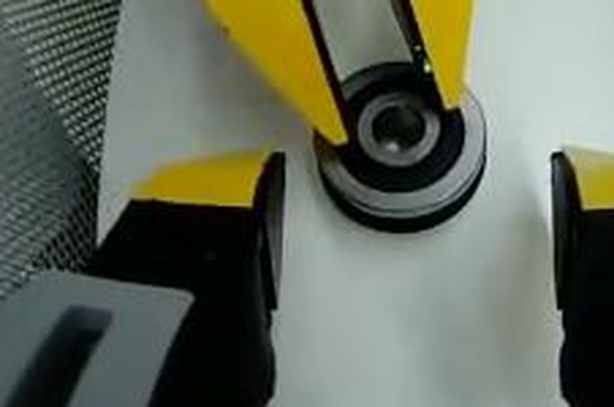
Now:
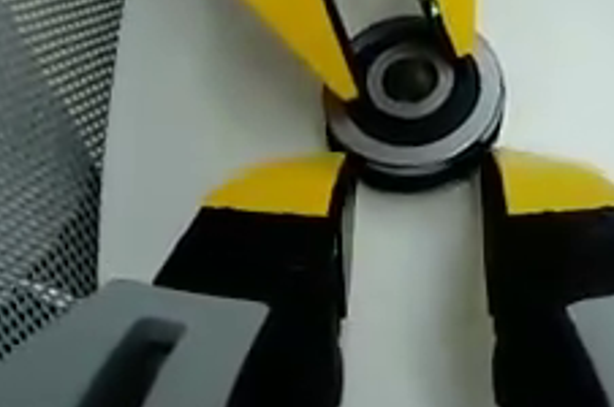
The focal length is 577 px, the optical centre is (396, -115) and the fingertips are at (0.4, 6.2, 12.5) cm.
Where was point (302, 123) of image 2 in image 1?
[296, 161]
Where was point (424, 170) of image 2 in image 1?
[409, 214]
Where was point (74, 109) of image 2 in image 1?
[71, 116]
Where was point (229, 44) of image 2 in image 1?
[225, 78]
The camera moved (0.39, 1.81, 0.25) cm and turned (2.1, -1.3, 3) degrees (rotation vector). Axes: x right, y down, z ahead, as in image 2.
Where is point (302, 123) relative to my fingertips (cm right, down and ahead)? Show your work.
Match in image 1: (296, 161)
Lens distortion: too large to triangulate
Depth ≈ 13.7 cm
Right of the camera ≈ -2.4 cm
Down from the camera ≈ 6.1 cm
From the fingertips = (right, down, depth) − fingertips = (-2.4, 6.1, 13.7) − (0.4, 6.2, 12.5) = (-2.8, -0.1, 1.2) cm
Is that point where the fingertips would close? maybe
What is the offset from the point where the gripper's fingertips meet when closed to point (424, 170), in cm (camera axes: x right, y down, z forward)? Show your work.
Match in image 1: (409, 214)
Lens distortion: too large to triangulate
Depth ≈ 11.1 cm
Right of the camera ≈ 0.6 cm
Down from the camera ≈ 6.0 cm
From the fingertips = (right, down, depth) − fingertips = (0.6, 6.0, 11.1) − (0.4, 6.2, 12.5) = (0.2, -0.2, -1.4) cm
Is that point where the fingertips would close? yes
